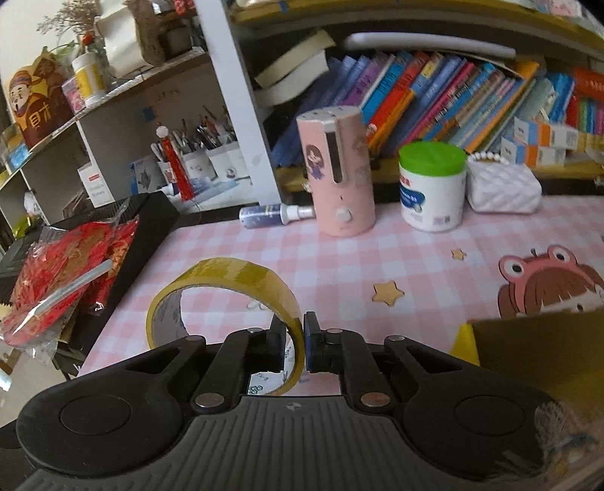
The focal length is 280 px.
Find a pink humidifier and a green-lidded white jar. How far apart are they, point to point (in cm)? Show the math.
Pink humidifier: at (332, 133), depth ≈ 30.1 cm
Green-lidded white jar: at (430, 167), depth ≈ 30.2 cm
Gap in the image plane ≈ 12.7 cm
Depth gap = 30.2 − 30.1 = 0.1 cm
Total distance = √(gap in the image plane² + depth gap²) = √(12.7² + 0.1²) = 12.7 cm
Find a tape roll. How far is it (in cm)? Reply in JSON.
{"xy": [248, 278], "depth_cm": 12.7}
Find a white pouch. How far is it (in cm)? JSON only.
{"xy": [498, 188], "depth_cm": 31.7}
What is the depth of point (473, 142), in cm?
41.2
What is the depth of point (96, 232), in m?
0.474
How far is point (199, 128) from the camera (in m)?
0.602
